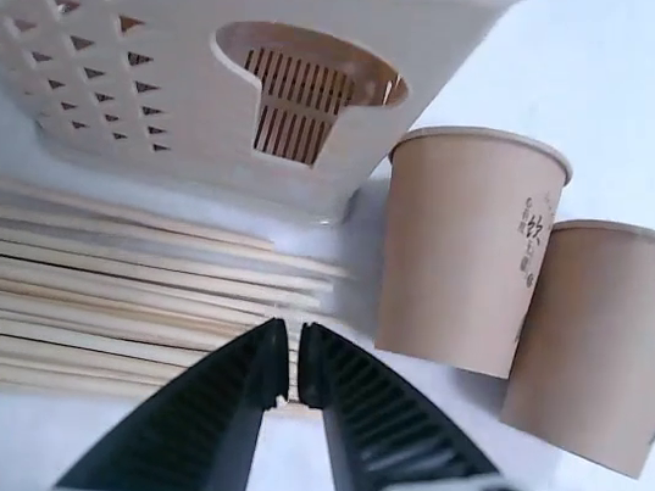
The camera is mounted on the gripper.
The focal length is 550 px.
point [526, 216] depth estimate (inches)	8
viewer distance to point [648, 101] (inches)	12
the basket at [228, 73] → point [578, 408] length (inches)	7
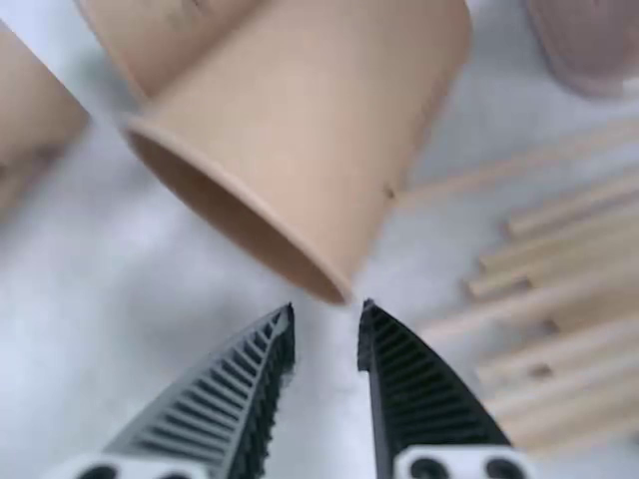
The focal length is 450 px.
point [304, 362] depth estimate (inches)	6
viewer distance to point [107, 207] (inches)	6
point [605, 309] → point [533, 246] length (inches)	1
